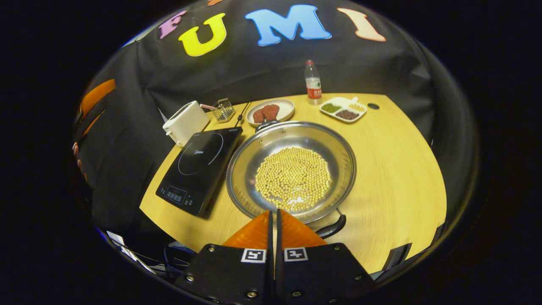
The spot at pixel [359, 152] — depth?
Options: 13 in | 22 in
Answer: 13 in
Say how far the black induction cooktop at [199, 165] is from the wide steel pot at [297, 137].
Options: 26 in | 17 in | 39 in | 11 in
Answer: 11 in
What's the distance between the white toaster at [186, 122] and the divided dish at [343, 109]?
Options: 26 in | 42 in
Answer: 26 in
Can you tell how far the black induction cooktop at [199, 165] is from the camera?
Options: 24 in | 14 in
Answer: 14 in
